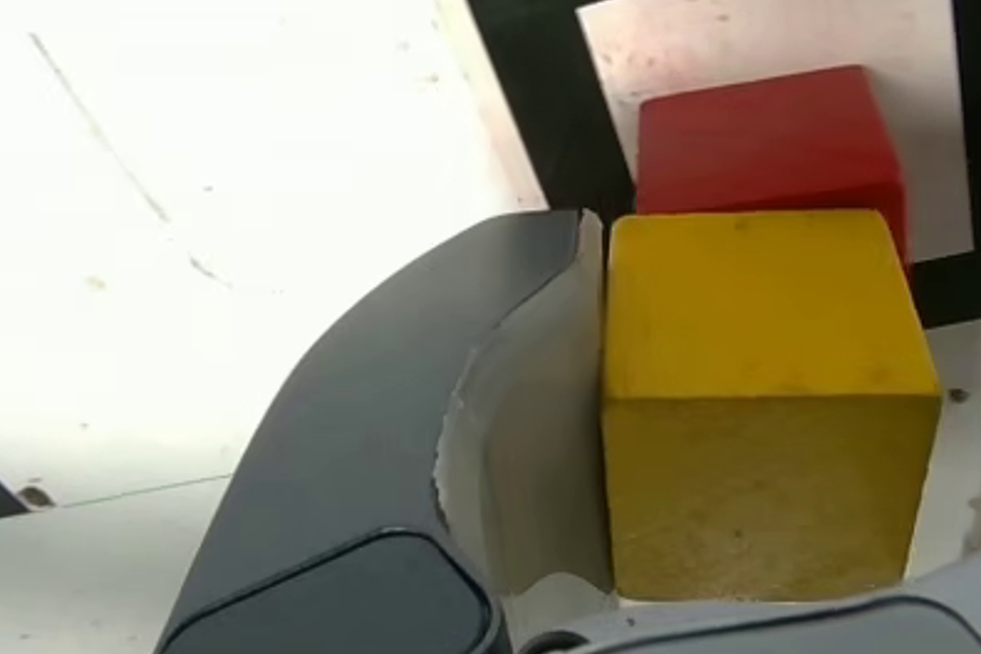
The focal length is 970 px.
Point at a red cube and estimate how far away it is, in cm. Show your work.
Position in the image: (771, 152)
Opposite edges: (637, 167), (900, 167)
Size in the image = 900 - 637 = 263 px
Physical size ≈ 4.1 cm
Depth = focal length * physical size / size in the image = 970 * 4.1 / 263 = 15.1 cm
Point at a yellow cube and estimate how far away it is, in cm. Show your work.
Position in the image: (769, 400)
Opposite edges: (603, 406), (940, 406)
Size in the image = 940 - 603 = 337 px
Physical size ≈ 3.9 cm
Depth = focal length * physical size / size in the image = 970 * 3.9 / 337 = 11.2 cm
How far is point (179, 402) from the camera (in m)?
0.232
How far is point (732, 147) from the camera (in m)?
0.156
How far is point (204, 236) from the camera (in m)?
0.202
